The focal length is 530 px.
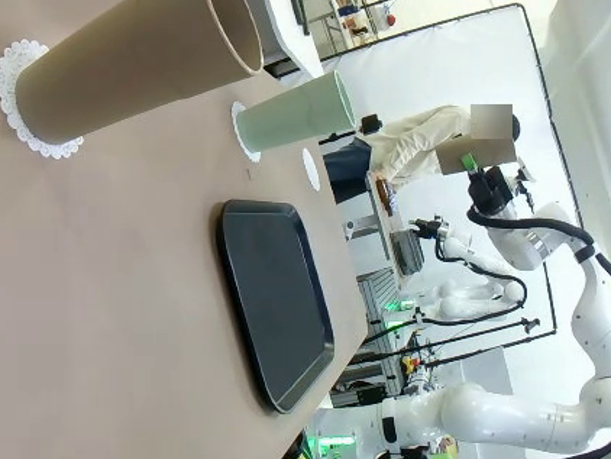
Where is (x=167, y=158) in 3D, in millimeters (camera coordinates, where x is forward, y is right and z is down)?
(512, -137, -73)

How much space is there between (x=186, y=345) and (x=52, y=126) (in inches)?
8.84

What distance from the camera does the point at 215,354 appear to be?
0.495 metres

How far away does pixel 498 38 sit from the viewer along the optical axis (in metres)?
3.276

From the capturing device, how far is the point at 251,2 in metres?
1.332

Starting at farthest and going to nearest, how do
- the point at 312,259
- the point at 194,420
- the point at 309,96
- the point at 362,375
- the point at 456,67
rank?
the point at 456,67, the point at 362,375, the point at 312,259, the point at 309,96, the point at 194,420

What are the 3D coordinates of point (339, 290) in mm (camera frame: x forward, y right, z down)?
(1126, 74, 130)

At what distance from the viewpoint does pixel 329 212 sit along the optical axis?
1.252m

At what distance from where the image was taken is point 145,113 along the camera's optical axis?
1.615 ft

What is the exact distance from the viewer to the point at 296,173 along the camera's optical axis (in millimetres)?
1037

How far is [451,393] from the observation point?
1.005 metres

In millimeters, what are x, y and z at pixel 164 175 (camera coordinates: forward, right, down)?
(496, -136, -54)

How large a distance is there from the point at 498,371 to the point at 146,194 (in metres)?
2.618

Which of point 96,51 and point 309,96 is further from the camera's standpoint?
point 309,96

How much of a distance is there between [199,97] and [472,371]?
250.3 cm

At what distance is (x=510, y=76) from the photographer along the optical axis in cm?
329.6

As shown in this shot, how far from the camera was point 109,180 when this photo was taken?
1.317 ft

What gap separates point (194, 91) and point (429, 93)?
10.891 feet

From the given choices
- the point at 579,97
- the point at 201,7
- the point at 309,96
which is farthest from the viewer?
the point at 579,97

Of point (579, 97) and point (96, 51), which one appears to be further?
point (579, 97)

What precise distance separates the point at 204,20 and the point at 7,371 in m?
0.219

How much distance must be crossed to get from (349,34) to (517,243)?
3239 mm

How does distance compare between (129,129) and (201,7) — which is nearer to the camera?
(201,7)
